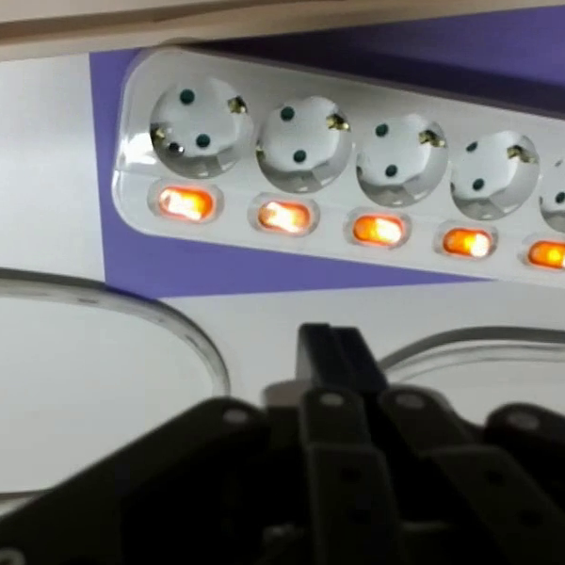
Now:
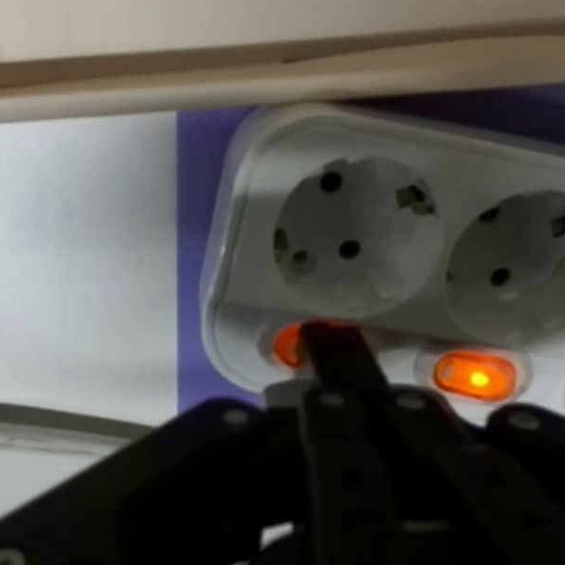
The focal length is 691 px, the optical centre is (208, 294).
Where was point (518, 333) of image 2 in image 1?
[307, 188]
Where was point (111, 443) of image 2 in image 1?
[63, 289]
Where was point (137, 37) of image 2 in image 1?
[60, 7]
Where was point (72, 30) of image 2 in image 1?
[18, 3]
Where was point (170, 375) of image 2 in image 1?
[97, 233]
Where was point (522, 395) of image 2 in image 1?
[314, 229]
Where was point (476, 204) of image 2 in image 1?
[275, 108]
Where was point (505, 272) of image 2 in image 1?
[303, 153]
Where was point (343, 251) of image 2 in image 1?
[199, 141]
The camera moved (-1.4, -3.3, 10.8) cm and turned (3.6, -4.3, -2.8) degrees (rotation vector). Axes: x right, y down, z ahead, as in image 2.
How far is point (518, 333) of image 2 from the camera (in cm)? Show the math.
Same point in image 1: (307, 188)
Lens distortion: small
Corrected for the turn = (307, 188) rotated by (-3.6, 4.3, 2.8) degrees = (364, 237)
Parallax in x = 364 − 518 = -154 px
Pixels from centre = 364 − 208 = 156 px
Depth = (focal length × move right − pixels from centre × move ahead) ÷ parallax = (691 × (-1.4) − 156 × 10.8) ÷ (-154) = (-967.4 − 1684.8) ÷ (-154) = -2652.2 ÷ (-154) = 17.2 cm
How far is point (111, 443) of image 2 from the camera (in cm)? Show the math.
Same point in image 1: (63, 289)
Lens distortion: small
Corrected for the turn = (63, 289) rotated by (-3.6, 4.3, 2.8) degrees = (116, 327)
Parallax in y = 327 − 443 = -116 px
Pixels from centre = 327 − 294 = 33 px
Depth = (focal length × move down − pixels from centre × move ahead) ÷ parallax = (691 × (-3.3) − 33 × 10.8) ÷ (-116) = (-2280.3 − 356.4) ÷ (-116) = -2636.7 ÷ (-116) = 22.7 cm
